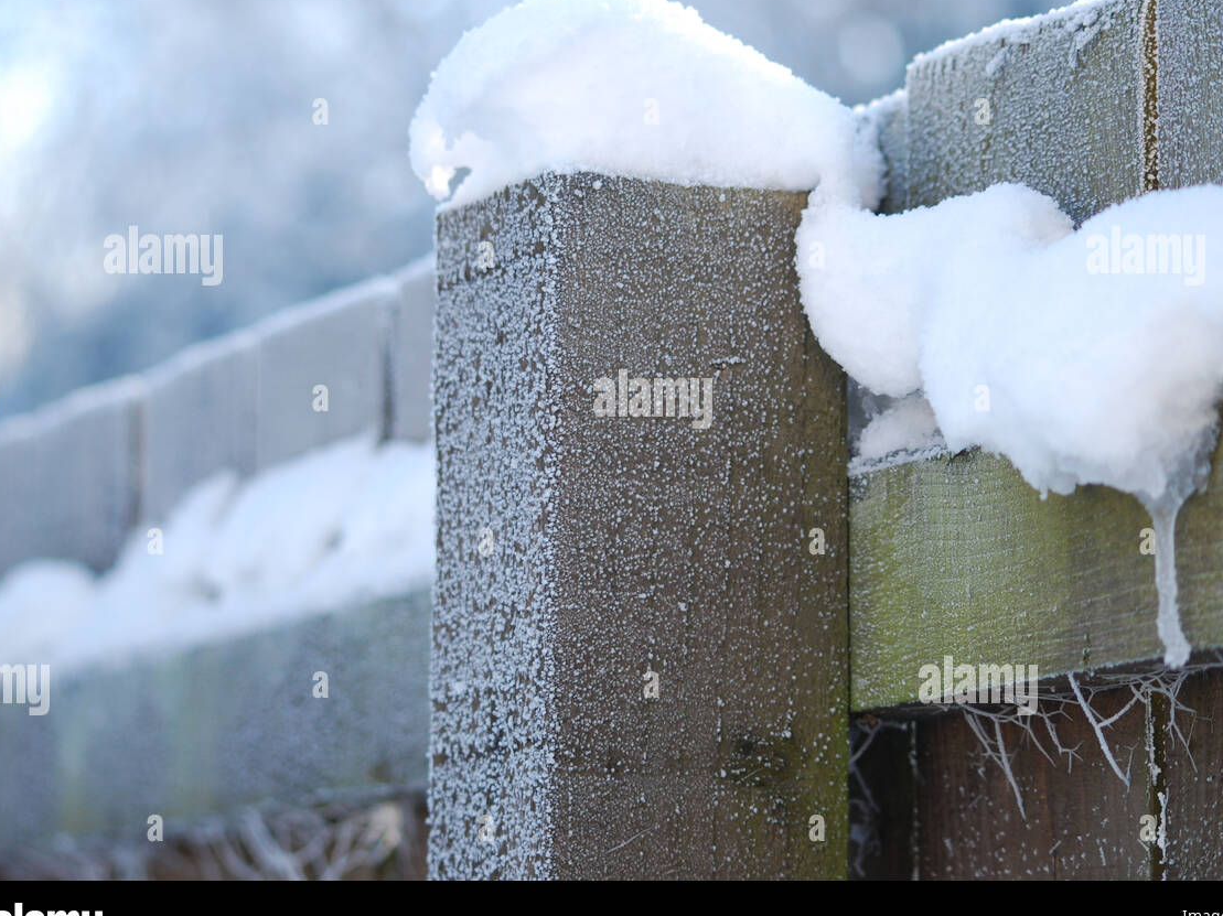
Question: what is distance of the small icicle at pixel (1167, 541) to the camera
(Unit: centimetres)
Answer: 69.0 centimetres

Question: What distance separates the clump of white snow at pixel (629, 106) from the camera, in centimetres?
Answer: 79.4 centimetres

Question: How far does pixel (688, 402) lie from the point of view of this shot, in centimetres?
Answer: 78.8 centimetres

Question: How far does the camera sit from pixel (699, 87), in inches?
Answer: 31.6 inches

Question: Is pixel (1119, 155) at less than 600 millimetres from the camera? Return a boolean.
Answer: false

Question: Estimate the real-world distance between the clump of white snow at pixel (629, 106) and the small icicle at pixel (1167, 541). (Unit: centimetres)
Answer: 22.6 centimetres

